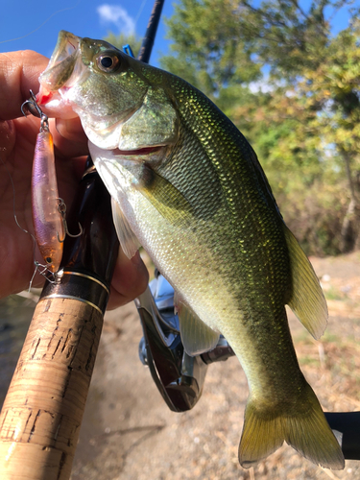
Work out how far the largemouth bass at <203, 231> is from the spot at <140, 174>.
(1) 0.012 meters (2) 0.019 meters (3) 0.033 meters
3
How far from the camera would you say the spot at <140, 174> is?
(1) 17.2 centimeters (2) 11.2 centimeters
1
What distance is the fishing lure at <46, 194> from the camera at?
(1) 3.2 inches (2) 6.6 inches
2
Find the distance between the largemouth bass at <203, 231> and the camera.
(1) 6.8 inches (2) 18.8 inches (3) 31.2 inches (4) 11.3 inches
1
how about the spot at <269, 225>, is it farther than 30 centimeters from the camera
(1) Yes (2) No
2
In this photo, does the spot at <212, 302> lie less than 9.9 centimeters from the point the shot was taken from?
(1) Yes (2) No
2
